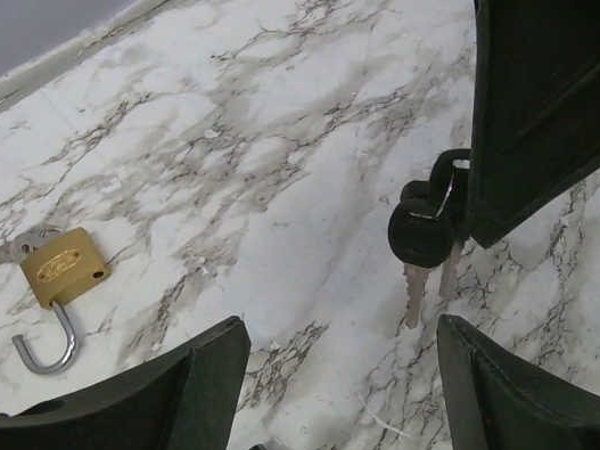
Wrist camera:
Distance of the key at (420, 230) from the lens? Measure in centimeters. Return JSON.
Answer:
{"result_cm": 17}
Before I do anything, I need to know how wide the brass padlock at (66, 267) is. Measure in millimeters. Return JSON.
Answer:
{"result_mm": 48}
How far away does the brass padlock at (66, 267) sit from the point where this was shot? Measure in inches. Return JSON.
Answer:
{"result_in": 12}
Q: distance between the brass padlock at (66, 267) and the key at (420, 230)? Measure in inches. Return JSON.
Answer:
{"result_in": 10}
